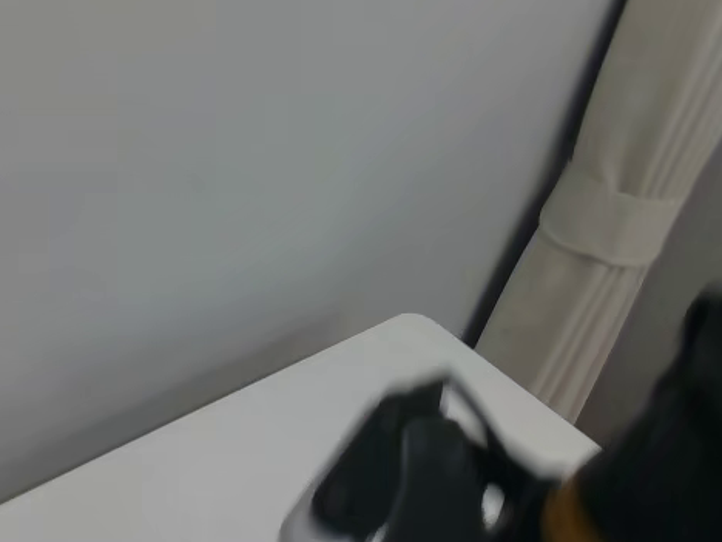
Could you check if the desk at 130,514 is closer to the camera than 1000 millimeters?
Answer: yep
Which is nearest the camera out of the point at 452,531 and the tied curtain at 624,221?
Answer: the point at 452,531
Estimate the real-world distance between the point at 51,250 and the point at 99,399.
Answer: 191 millimeters
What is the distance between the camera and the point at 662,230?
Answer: 1312 millimeters
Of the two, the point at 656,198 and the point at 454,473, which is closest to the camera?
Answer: the point at 454,473
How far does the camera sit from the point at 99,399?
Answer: 815 millimeters
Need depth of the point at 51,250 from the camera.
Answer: 671 millimeters
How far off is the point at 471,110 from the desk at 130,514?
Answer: 580 millimeters
